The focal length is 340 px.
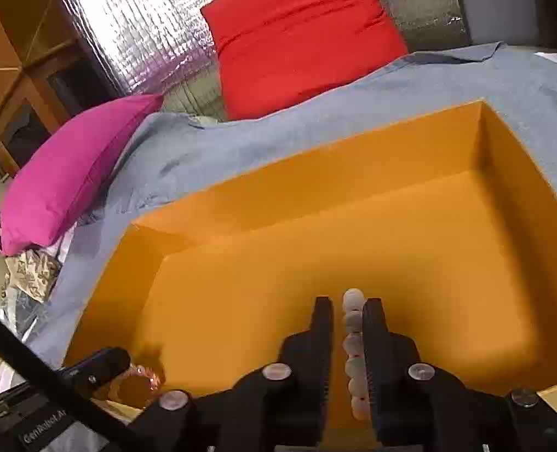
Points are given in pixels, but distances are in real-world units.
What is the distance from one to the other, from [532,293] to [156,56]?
1.00 metres

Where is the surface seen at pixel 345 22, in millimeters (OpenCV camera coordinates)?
(115, -400, 566)

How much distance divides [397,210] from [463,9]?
0.74 m

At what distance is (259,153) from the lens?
459mm

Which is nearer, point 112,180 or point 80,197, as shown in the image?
point 80,197

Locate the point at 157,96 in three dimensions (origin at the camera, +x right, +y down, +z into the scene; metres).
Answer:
(-0.271, -0.273, 0.659)

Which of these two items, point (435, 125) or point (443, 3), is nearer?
point (435, 125)

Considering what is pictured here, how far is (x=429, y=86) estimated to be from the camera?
38.1cm

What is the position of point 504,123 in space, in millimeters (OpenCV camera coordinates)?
(136, -64, 165)

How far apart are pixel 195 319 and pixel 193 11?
80.2 centimetres

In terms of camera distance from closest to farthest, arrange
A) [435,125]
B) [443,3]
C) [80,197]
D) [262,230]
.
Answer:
[435,125] → [262,230] → [80,197] → [443,3]

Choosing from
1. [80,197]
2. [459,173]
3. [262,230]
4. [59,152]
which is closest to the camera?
[459,173]

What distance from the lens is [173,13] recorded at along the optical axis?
744 mm

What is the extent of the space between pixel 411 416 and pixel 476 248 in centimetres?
16.4

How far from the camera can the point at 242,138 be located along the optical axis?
522mm

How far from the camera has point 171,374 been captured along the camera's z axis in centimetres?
24.6

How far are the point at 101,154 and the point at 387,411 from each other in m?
0.60

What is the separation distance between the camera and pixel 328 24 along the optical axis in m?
0.58

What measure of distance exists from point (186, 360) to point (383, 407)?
222 mm

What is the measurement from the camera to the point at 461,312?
0.16 meters

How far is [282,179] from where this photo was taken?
27.7 cm

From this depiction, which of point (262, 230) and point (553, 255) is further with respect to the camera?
point (262, 230)

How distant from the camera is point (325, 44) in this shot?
1.918 feet
